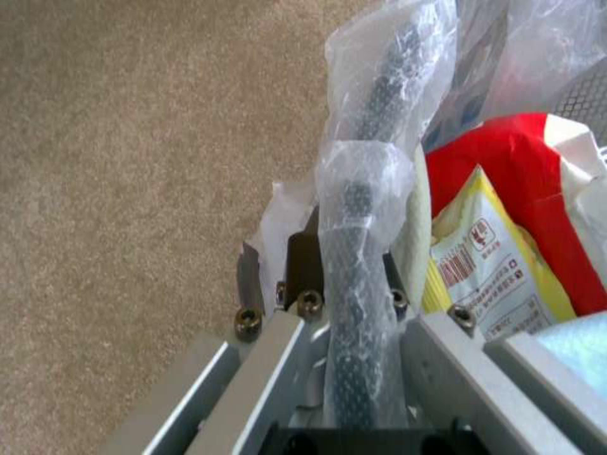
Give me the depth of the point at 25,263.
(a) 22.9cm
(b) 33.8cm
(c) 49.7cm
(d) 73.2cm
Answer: b
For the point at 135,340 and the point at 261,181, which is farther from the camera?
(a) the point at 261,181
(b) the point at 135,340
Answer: a
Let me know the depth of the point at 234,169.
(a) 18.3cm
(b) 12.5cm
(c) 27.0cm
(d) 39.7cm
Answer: d
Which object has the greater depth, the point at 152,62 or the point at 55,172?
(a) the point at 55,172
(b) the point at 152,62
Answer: b
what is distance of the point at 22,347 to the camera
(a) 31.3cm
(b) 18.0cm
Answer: a
